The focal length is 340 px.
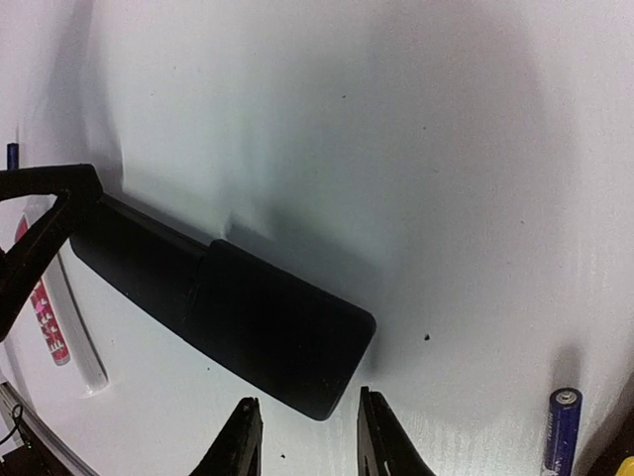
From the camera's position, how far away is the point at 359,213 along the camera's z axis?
94 millimetres

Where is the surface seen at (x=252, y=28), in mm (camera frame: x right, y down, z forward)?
(-20, -71, 99)

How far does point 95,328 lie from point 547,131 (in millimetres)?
230

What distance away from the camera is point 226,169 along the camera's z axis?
4.38 inches

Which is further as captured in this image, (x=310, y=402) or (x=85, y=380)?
(x=85, y=380)

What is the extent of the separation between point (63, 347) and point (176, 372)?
0.323ft

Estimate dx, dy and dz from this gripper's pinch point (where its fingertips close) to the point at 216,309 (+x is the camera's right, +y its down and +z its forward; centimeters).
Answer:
(-2.9, -3.0, 0.9)

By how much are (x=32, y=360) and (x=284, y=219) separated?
363 millimetres

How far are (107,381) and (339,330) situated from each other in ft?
0.580

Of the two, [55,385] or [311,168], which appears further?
[55,385]

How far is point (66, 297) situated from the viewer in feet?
0.577

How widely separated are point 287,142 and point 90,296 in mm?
152

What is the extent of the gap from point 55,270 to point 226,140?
15.9 centimetres

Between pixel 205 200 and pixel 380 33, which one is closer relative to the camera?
pixel 380 33

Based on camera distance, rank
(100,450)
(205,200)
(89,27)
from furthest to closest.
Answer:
1. (100,450)
2. (89,27)
3. (205,200)

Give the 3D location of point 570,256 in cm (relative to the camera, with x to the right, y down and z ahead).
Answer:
(6.8, 0.5, 7.1)

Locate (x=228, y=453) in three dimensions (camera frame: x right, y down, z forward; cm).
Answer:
(-1.8, 4.8, 6.4)

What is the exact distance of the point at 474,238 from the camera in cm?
8.2

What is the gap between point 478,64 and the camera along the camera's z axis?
0.241 ft

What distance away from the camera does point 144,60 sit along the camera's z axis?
0.123 m

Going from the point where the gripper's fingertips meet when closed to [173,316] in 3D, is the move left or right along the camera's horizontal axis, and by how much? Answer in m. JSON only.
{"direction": "left", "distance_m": 0.048}

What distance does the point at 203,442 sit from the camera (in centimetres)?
14.5

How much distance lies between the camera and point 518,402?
0.081m

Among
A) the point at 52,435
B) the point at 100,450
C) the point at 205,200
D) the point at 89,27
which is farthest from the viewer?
the point at 52,435

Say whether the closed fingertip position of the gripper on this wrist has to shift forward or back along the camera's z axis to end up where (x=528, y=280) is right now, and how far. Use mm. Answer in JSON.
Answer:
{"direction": "back", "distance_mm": 17}

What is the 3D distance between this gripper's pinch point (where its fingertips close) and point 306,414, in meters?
0.006

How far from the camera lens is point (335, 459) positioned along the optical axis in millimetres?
112
